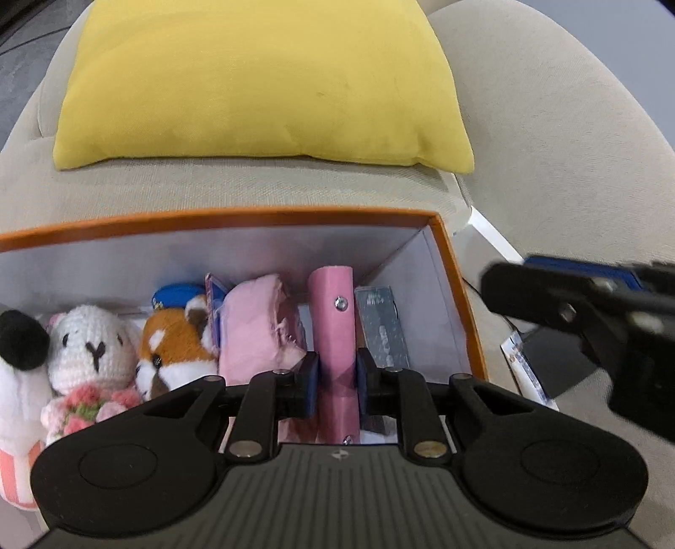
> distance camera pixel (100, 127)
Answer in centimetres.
Approximately 16.8 centimetres.
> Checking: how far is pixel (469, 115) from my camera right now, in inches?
It's about 13.9 inches away.
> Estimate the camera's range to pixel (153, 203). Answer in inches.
8.1 inches or so.
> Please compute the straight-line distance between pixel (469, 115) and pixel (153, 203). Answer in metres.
Straight line: 0.385 metres.
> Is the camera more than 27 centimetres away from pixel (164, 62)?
No
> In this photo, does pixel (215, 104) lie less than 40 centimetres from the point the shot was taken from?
Yes
